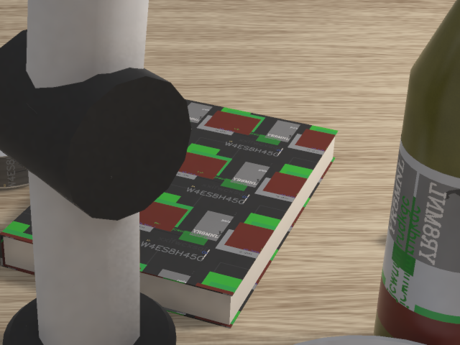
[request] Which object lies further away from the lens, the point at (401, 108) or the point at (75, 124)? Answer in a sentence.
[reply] Of the point at (401, 108) and the point at (75, 124), the one farther from the camera is the point at (401, 108).
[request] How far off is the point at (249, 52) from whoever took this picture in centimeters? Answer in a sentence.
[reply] From the viewpoint of this photo, the point at (249, 52) is 100.1 centimetres away.
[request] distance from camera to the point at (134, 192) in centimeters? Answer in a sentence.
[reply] In this image, the depth of the point at (134, 192) is roughly 48.6 centimetres.
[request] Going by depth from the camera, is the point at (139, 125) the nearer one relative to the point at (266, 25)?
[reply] yes
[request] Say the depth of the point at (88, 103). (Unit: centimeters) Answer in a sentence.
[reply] The camera is separated from the point at (88, 103) by 44.9 centimetres.
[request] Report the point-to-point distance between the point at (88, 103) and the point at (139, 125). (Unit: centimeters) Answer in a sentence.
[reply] The distance of the point at (88, 103) from the point at (139, 125) is about 3.2 centimetres.
